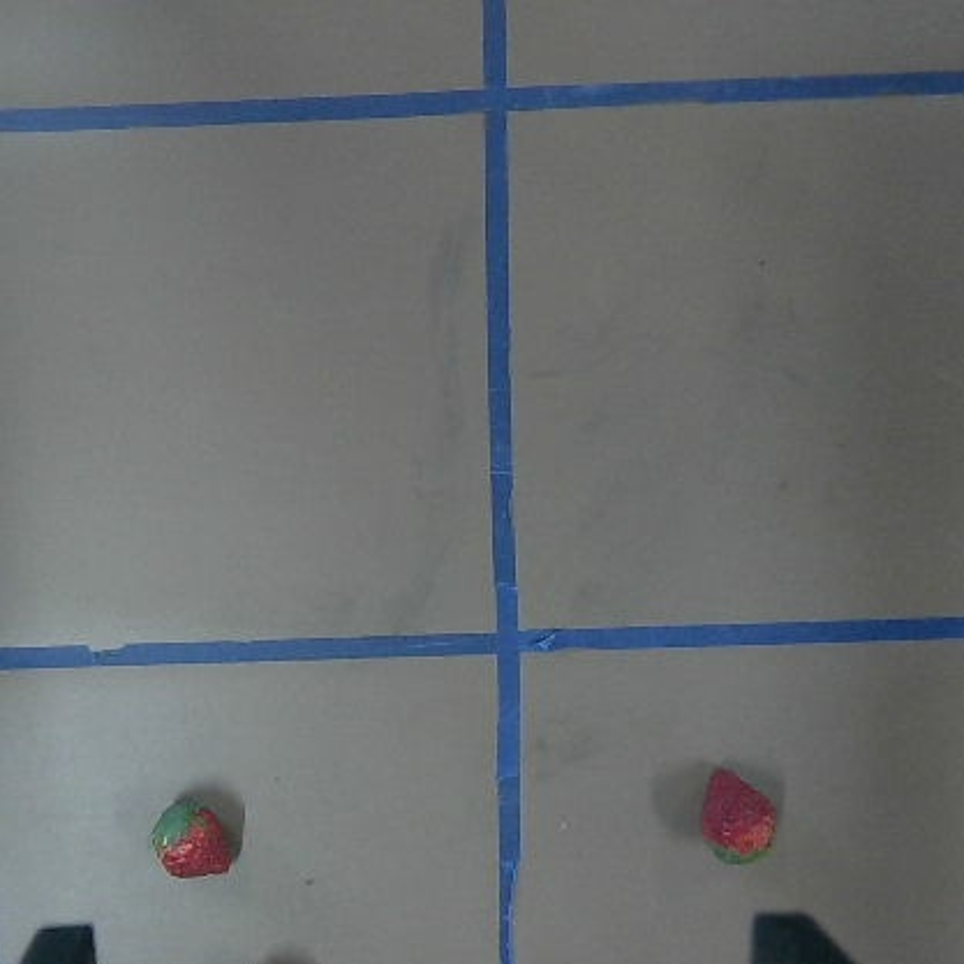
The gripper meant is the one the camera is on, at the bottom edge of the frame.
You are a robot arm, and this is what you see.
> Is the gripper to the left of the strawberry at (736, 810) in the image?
yep
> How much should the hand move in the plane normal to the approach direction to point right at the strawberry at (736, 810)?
right 157 mm, then down 82 mm
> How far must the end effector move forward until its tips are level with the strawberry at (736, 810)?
297 mm
